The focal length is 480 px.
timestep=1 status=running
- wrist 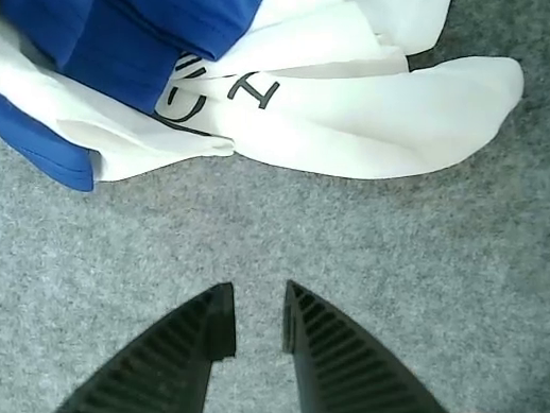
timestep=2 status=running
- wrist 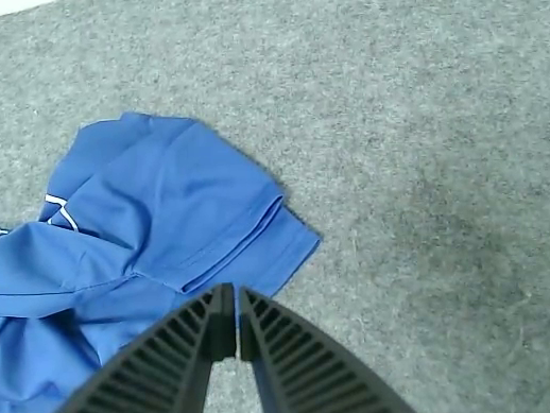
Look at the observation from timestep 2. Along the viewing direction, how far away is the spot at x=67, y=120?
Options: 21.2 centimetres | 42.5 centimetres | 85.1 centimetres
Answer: 42.5 centimetres
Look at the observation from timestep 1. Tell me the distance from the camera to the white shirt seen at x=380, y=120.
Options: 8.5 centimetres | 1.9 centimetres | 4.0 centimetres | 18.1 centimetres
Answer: 18.1 centimetres
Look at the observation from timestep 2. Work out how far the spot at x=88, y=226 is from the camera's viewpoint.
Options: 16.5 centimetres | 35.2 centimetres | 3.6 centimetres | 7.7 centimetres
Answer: 35.2 centimetres
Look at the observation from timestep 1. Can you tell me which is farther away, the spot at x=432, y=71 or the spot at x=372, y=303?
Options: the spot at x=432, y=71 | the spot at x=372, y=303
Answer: the spot at x=372, y=303
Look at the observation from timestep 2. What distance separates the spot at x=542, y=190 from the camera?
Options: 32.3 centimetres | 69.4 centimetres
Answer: 32.3 centimetres
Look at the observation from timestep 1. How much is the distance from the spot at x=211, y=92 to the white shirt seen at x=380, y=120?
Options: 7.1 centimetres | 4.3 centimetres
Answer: 7.1 centimetres
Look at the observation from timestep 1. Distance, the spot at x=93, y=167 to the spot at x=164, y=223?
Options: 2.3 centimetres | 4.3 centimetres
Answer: 4.3 centimetres
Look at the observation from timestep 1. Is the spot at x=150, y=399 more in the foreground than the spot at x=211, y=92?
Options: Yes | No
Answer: Yes
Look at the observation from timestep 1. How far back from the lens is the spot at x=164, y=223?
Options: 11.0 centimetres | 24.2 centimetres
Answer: 24.2 centimetres
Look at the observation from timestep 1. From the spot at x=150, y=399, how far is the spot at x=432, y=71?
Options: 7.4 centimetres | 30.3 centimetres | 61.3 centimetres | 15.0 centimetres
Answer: 15.0 centimetres
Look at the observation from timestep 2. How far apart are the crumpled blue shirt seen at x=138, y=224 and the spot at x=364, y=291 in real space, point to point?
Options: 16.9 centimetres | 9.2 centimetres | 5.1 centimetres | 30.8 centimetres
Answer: 16.9 centimetres
